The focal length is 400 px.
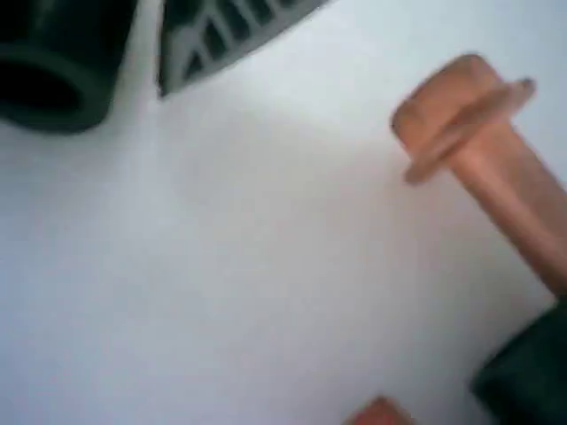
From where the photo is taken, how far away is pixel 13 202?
0.463 ft

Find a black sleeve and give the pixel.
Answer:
[53,74]
